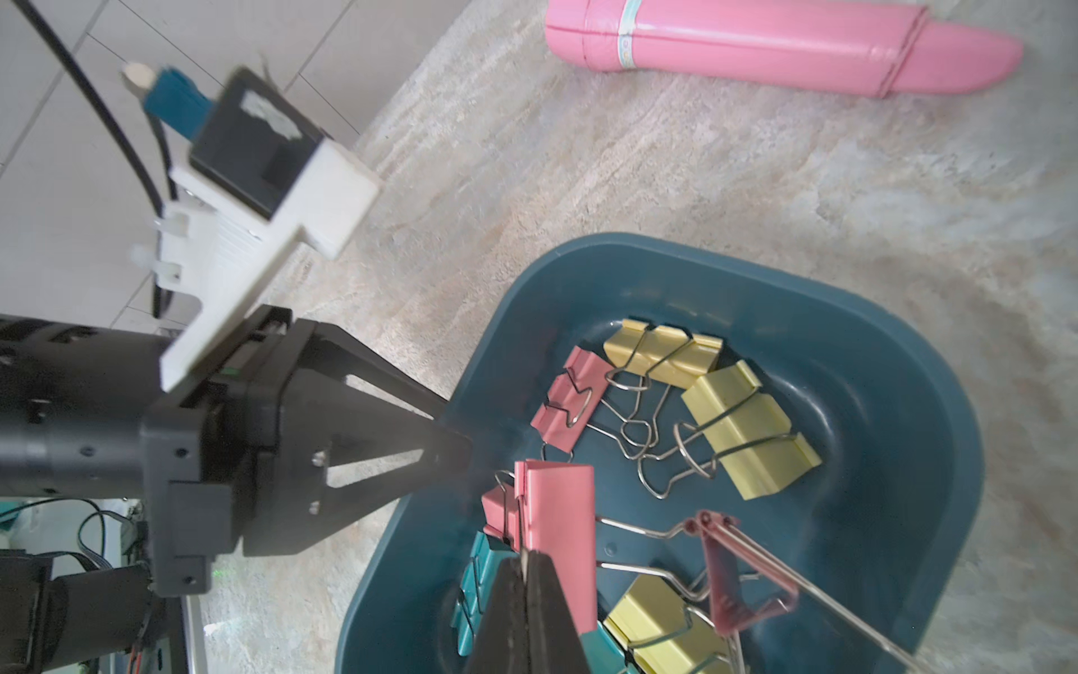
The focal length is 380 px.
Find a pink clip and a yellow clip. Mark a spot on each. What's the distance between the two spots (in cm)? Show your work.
Pink clip: at (578, 387), depth ≈ 20.2 cm
Yellow clip: at (653, 342), depth ≈ 18.7 cm
Offset across the image ≈ 4.1 cm
Depth offset = 20.2 - 18.7 = 1.5 cm
Distance = √(offset across the image² + depth offset²) = √(4.1² + 1.5²) = 4.4 cm
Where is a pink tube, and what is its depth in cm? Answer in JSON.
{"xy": [848, 48], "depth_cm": 17.4}
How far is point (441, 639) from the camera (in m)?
0.209
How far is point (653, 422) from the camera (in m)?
0.190
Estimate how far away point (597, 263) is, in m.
0.171
